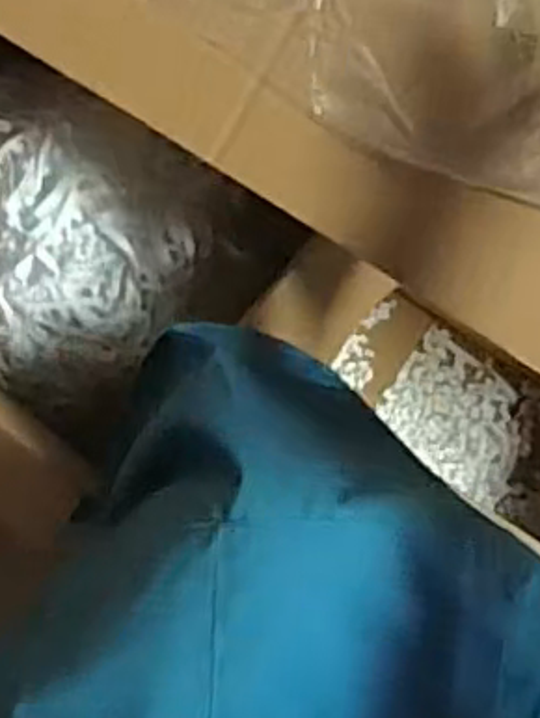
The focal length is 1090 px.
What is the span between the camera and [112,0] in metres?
0.563

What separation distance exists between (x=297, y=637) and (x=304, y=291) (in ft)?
0.953

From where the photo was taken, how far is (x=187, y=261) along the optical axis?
78.8 centimetres

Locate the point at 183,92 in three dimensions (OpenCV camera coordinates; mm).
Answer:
(-46, -138, 577)

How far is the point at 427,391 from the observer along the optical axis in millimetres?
1032

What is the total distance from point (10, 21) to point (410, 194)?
22.2 centimetres

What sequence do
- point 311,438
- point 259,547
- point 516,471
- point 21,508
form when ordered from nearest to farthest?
point 259,547 → point 311,438 → point 21,508 → point 516,471

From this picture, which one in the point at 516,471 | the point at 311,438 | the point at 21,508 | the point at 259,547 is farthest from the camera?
the point at 516,471

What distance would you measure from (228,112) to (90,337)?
270 mm

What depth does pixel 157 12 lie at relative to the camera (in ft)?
1.853

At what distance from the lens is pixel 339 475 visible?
0.527m

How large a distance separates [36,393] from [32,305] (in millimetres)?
88

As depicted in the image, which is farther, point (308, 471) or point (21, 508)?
point (21, 508)

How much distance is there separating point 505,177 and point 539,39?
6.6 centimetres

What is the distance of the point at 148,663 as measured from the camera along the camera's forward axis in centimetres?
48.5

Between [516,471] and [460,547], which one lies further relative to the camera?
[516,471]

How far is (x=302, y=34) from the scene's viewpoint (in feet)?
1.826

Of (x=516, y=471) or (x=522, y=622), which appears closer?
(x=522, y=622)

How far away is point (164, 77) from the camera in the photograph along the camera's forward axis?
1.888 feet

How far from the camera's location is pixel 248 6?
1.828 feet

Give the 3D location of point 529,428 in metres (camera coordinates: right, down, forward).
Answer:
(0.246, 0.068, 1.044)

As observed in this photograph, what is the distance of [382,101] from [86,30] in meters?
0.155

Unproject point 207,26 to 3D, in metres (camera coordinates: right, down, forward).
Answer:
(-0.032, -0.167, 0.564)
